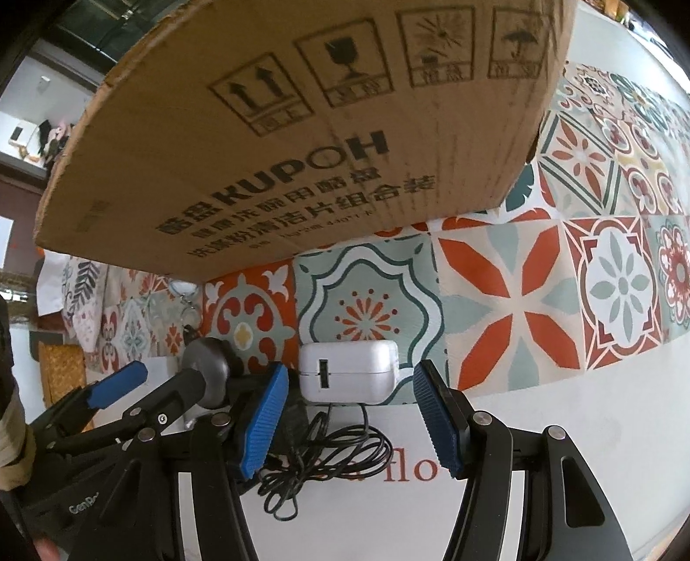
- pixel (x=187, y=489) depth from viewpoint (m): 0.186
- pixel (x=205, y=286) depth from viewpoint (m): 0.207
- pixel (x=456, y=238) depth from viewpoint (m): 0.151
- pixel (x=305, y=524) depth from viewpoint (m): 0.145
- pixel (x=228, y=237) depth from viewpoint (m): 0.126
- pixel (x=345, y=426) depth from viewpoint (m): 0.152
